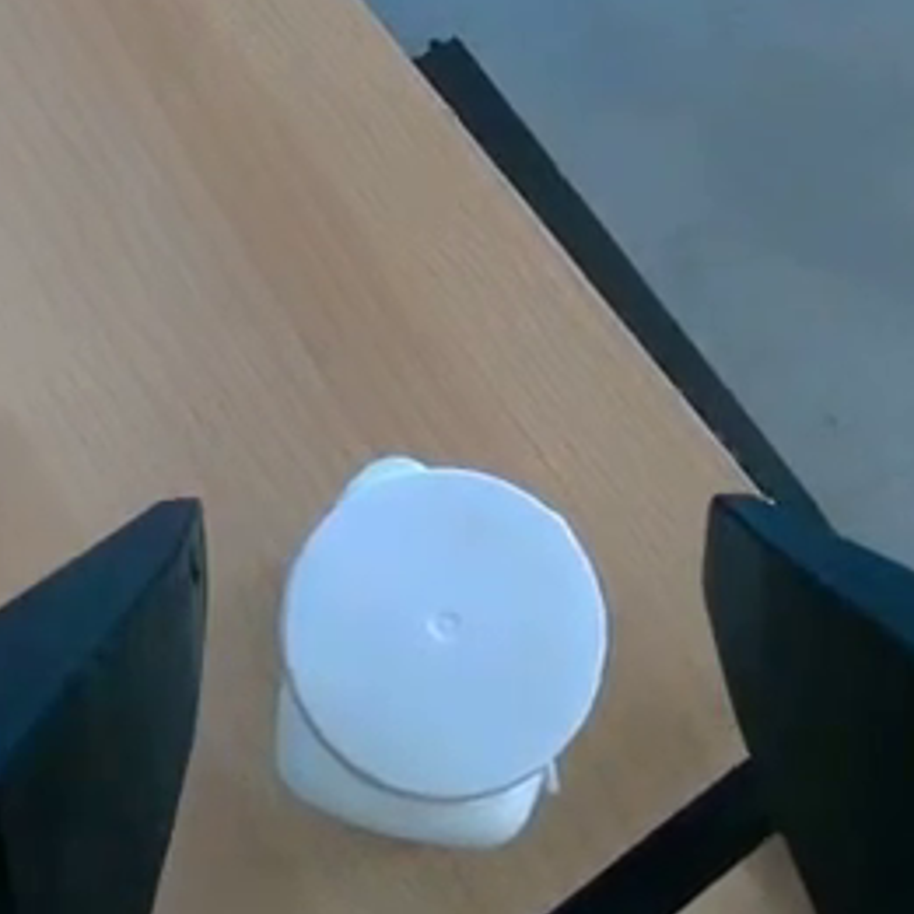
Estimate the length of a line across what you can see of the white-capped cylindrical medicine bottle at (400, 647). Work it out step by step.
Physical span ~ 3.8 cm
Endpoints: (281, 623), (600, 687)
Span in pixels = sqrt((600 - 281)**2 + (687 - 623)**2) = 325 px
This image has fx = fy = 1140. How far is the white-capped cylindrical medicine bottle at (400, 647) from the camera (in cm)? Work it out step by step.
Distance = focal length * physical span / span in pixels = 1140 * 3.8 / 325 = 13.3 cm
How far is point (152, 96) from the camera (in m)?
0.258
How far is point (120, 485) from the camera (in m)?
0.227
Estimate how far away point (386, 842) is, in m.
0.205
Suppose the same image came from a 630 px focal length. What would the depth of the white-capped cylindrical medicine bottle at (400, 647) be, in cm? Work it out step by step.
Distance = focal length * physical span / span in pixels = 630 * 3.8 / 325 = 7.4 cm
